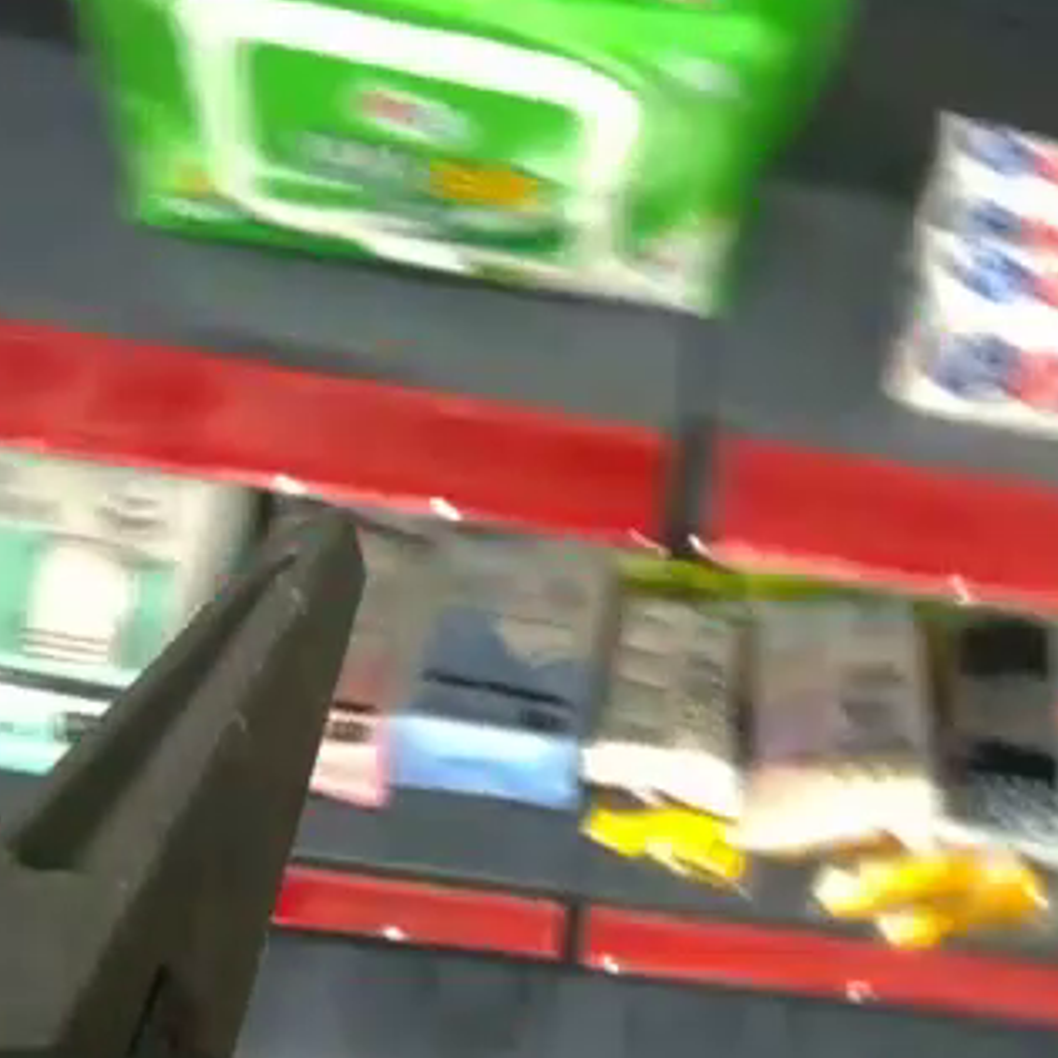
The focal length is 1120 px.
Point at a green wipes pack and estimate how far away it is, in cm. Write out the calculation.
Location: (508, 132)
Opposite edges: (125, 147), (774, 147)
Apparent span = 774 - 125 = 649 px
True span ≈ 18.5 cm
Depth = focal length * true span / apparent span = 1120 * 18.5 / 649 = 31.9 cm
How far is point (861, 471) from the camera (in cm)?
33.0
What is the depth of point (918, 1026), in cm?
99.6
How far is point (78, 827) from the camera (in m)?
0.085
